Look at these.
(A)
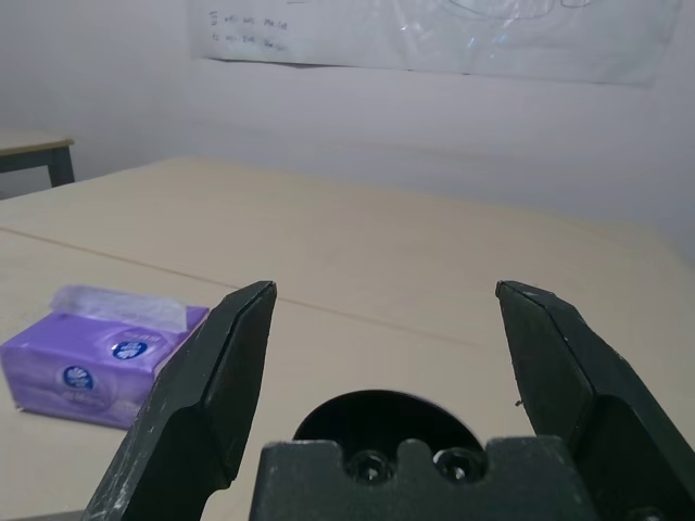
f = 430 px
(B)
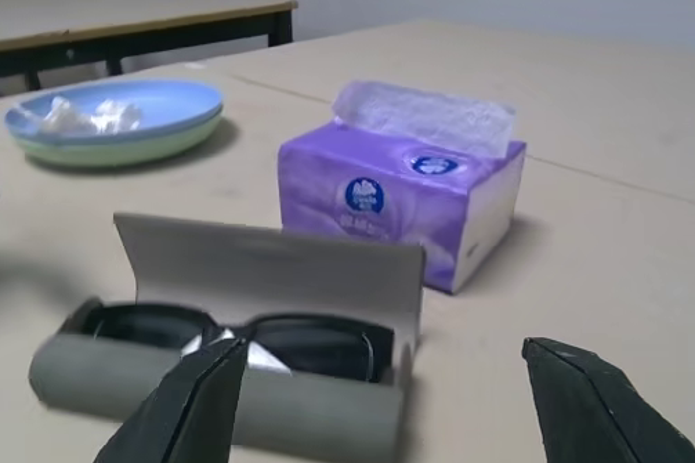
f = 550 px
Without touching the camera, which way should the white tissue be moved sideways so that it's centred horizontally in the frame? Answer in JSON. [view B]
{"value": "left"}
